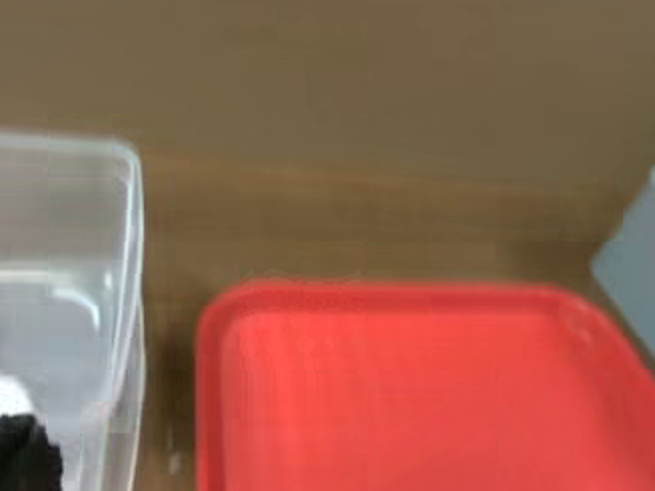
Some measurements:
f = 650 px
Between pixel (574, 380) and pixel (308, 132), the greater distance from the camera belongs to pixel (308, 132).
Measured from the camera, pixel (612, 112) is 23.0 inches away.
distance from pixel (52, 200) to pixel (612, 112) is roughly 18.9 inches
Between pixel (320, 42) and pixel (16, 252), the one that comes first in depth is pixel (16, 252).
Going straight from pixel (308, 132) to pixel (574, 380) covers 11.4 inches.
Straight-line distance, pixel (320, 42) to pixel (408, 204): 6.1 inches.
